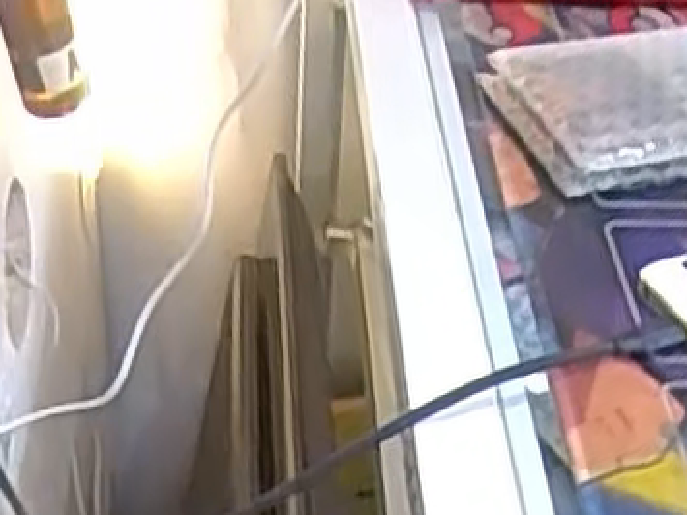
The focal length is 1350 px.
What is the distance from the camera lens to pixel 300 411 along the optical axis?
53.19 inches

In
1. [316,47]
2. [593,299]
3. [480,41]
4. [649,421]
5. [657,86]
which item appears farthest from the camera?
[316,47]

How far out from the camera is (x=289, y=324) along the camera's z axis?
1275 millimetres

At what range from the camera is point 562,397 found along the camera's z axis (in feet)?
1.36

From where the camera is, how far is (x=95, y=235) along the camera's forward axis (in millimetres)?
1195

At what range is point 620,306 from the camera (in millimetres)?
447

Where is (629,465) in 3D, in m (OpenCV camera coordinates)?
(0.083, 0.060, 0.395)

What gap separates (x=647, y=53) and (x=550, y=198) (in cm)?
9.4

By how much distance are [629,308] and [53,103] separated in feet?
1.20

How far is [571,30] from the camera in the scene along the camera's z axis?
0.61 meters

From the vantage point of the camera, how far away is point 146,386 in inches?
51.27

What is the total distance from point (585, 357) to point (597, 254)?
0.185ft

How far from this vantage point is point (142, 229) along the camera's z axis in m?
1.22

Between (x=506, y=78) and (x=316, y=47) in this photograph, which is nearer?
(x=506, y=78)

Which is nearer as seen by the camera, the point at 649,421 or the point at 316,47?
the point at 649,421

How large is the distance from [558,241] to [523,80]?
0.09 metres

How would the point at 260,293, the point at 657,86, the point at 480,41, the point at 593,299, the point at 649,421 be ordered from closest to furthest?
the point at 649,421, the point at 593,299, the point at 657,86, the point at 480,41, the point at 260,293

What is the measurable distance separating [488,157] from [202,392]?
0.84 metres

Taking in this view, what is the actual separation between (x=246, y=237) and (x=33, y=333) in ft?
1.37

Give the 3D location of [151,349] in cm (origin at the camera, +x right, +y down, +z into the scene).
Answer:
(-18.2, 8.7, 127.3)

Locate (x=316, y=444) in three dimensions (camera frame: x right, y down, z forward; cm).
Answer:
(-2.8, 19.1, 137.5)

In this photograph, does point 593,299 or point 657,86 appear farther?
point 657,86

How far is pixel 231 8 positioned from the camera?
3.388 ft
